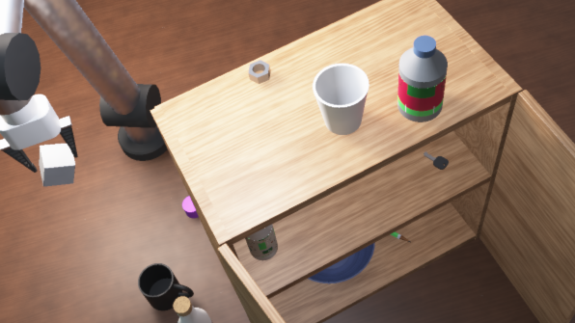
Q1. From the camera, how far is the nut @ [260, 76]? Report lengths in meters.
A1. About 1.08 m.

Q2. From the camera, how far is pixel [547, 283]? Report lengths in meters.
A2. Close to 1.23 m.

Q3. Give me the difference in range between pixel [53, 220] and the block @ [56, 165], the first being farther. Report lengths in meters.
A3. By about 0.38 m.

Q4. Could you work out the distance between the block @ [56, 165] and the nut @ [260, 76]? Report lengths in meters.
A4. It comes to 0.41 m.

